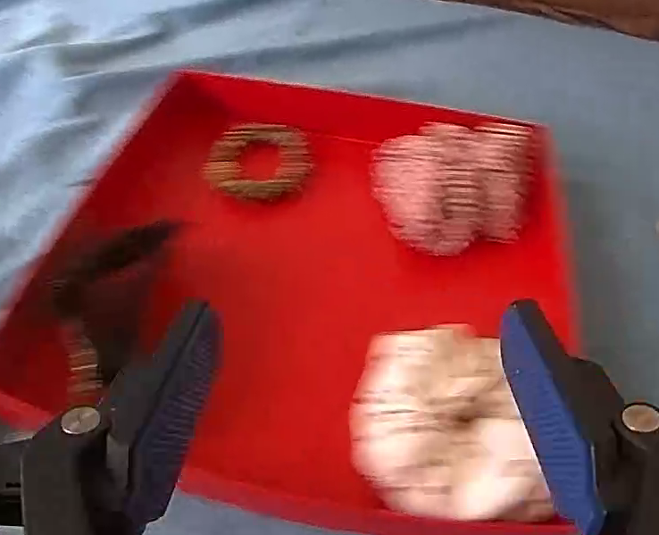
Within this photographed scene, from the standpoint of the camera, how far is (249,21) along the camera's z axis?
0.444 meters

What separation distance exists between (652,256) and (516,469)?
0.617 ft

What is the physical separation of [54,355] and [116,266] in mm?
53

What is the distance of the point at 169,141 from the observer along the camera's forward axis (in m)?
0.320

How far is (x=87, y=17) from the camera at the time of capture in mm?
450

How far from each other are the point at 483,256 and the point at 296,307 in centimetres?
10.1

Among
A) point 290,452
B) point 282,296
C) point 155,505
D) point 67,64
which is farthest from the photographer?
point 67,64

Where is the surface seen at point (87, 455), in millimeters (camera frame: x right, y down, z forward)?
(-36, 30, 74)

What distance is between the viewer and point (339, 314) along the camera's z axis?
0.259m

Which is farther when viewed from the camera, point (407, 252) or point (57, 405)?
point (407, 252)

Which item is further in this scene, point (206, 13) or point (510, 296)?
point (206, 13)

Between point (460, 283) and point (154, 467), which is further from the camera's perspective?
point (460, 283)

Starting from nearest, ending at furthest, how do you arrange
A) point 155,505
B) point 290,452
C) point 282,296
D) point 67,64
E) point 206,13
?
1. point 155,505
2. point 290,452
3. point 282,296
4. point 67,64
5. point 206,13

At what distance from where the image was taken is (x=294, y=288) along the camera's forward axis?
10.52 inches

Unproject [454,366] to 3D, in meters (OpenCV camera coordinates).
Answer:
(0.048, 0.040, 0.211)

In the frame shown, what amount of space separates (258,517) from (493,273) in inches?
6.49

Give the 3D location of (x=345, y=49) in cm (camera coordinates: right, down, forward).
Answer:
(1.2, -17.3, 41.5)

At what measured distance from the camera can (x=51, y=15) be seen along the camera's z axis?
1.485 ft

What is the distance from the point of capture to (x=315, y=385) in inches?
9.25

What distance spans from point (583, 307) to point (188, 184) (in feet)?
0.748

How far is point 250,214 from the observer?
29.5 centimetres

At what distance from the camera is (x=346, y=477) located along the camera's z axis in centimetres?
20.9

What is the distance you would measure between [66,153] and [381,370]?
0.815 ft
